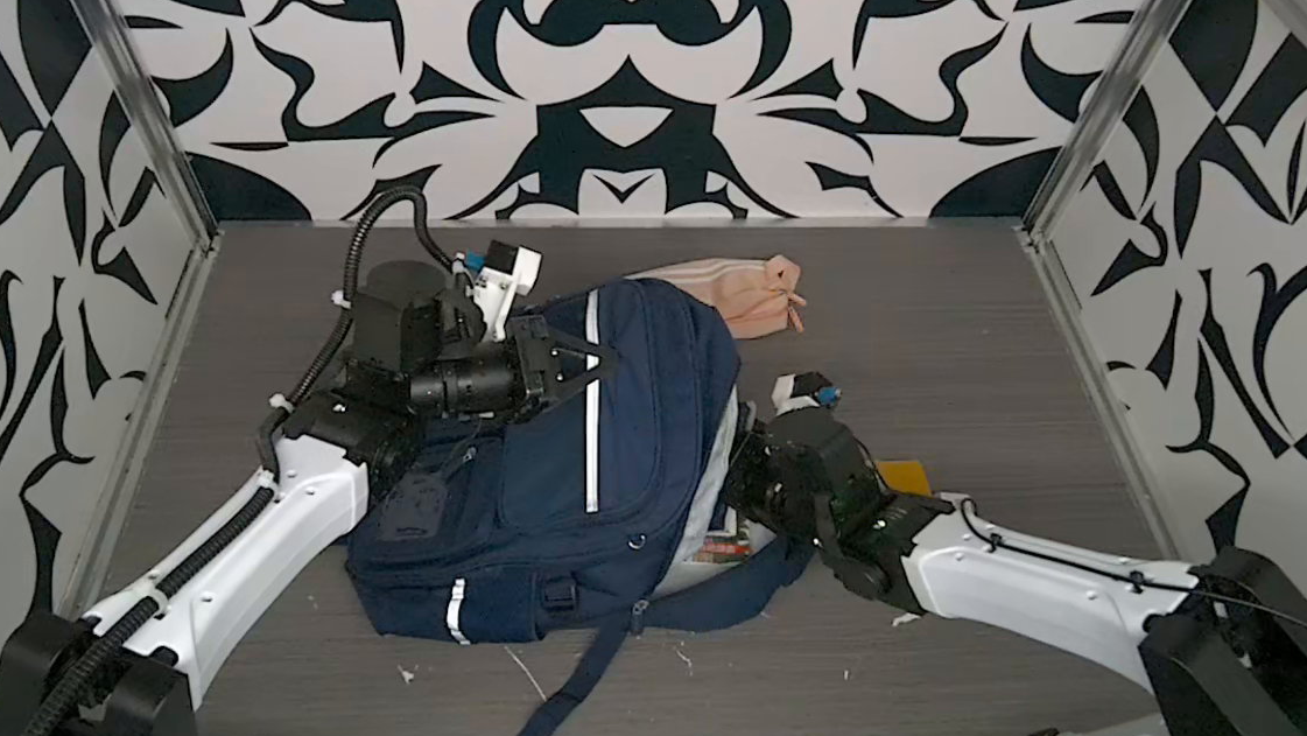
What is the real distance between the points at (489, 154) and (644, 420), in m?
0.581
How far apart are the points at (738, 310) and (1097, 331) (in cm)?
49.7
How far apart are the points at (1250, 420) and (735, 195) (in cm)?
64.9
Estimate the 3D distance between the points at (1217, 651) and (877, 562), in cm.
22.8
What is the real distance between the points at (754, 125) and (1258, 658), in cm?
82.5
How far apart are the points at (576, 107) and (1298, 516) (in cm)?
86.9
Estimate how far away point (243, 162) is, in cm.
120.7
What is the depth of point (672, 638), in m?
0.873
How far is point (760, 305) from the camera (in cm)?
112.7
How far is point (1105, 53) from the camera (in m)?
1.094
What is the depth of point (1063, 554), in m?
0.551
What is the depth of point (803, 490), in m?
0.699
